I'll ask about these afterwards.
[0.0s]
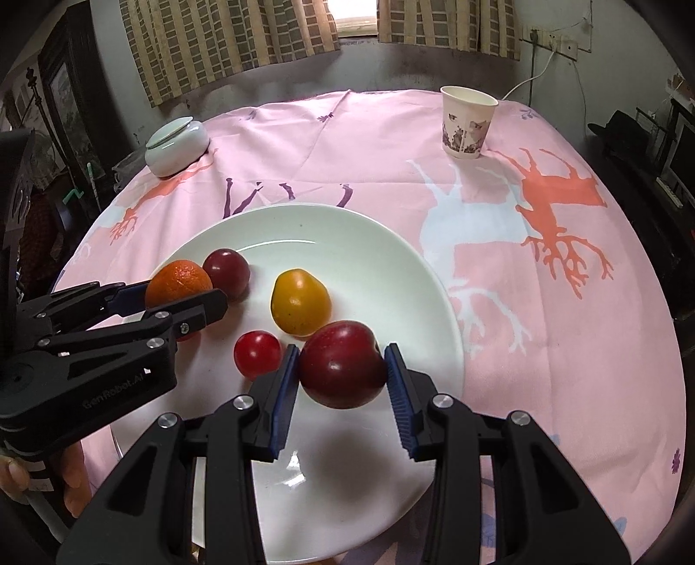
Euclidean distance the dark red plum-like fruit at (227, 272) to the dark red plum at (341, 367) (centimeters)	12.2
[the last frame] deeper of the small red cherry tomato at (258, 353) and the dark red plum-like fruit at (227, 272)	dark red plum-like fruit
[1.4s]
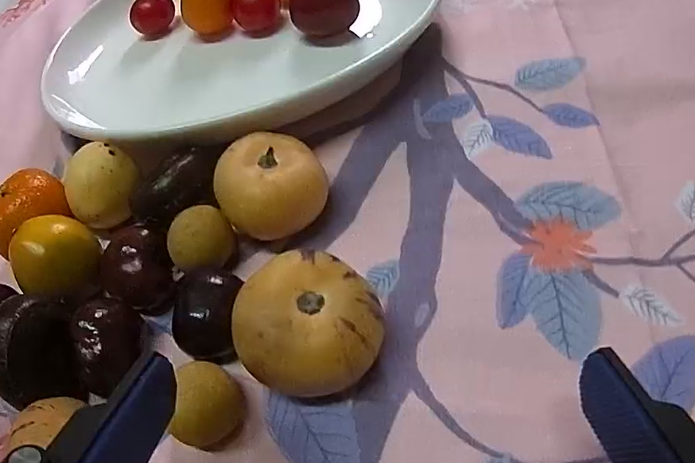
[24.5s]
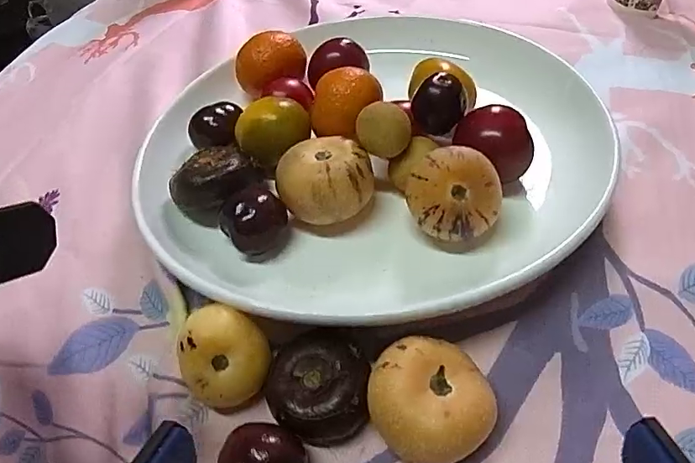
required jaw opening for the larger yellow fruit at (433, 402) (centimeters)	4.1
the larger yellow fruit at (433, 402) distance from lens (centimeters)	16.6
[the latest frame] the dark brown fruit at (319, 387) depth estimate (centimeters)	18.0
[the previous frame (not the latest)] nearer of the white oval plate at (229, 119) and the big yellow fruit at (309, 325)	big yellow fruit
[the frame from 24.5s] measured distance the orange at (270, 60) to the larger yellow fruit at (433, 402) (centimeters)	22.9
